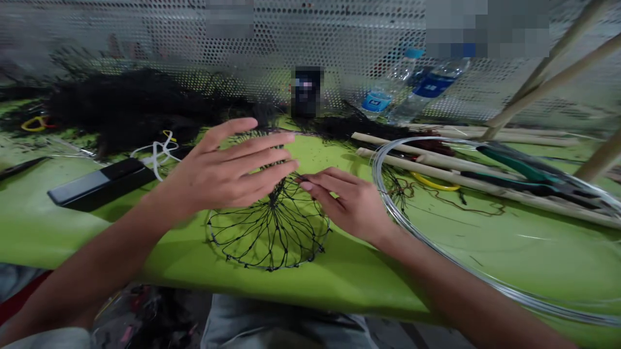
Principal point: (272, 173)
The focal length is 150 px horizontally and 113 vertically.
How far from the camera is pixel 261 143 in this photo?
13.8cm

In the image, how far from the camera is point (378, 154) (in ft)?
1.149

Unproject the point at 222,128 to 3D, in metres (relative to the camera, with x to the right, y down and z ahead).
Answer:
(-0.040, -0.048, 0.123)

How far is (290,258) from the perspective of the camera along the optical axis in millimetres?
221

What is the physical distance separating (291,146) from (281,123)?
0.454 feet

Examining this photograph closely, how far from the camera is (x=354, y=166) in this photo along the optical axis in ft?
1.208

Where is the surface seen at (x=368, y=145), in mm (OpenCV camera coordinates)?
(257, -104, 416)

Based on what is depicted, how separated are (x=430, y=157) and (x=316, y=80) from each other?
406mm

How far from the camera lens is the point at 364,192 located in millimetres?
166

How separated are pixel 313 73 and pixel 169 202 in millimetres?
575

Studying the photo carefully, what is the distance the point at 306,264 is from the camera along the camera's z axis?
21.5 cm

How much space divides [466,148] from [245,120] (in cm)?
65.2

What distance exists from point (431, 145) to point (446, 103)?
47.4 centimetres

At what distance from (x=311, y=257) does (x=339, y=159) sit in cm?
28.3

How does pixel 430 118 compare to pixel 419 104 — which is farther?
pixel 430 118

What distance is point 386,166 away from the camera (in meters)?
0.367

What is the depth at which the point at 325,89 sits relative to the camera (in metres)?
0.472

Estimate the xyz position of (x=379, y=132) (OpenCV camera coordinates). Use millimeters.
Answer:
(316, -164, 460)

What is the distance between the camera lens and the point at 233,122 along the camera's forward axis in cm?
12.2
